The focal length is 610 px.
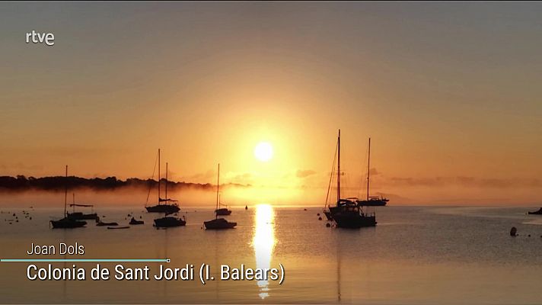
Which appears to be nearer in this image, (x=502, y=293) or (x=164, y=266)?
(x=502, y=293)

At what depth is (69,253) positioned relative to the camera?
7525 cm

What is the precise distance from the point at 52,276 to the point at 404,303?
94.8ft

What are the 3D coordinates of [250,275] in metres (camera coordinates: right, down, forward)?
(-1.83, 10.75, 53.50)

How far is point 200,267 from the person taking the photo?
63062mm

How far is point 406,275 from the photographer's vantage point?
56.7 meters

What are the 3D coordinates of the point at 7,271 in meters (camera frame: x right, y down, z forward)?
(-23.28, 10.48, 54.19)

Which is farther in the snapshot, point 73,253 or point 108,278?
point 73,253

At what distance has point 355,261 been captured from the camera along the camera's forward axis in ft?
231

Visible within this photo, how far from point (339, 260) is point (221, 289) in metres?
29.4

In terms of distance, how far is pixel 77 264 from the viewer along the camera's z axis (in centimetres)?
6166

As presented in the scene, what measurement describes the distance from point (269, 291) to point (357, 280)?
12.6 m

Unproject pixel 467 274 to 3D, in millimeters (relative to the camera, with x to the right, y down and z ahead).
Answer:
(18666, 11590, 58062)

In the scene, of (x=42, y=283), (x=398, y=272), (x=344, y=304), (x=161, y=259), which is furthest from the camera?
(x=161, y=259)

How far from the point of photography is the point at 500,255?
79438mm

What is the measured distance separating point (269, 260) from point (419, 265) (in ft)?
57.7

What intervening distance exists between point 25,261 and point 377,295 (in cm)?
3984

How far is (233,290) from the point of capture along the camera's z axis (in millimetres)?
44969

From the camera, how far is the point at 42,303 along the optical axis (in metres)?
40.3

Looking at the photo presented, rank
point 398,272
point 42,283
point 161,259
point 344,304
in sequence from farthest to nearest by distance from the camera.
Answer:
point 161,259
point 398,272
point 42,283
point 344,304

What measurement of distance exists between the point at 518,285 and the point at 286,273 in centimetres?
2021

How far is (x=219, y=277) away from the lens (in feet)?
170

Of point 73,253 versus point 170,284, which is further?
point 73,253
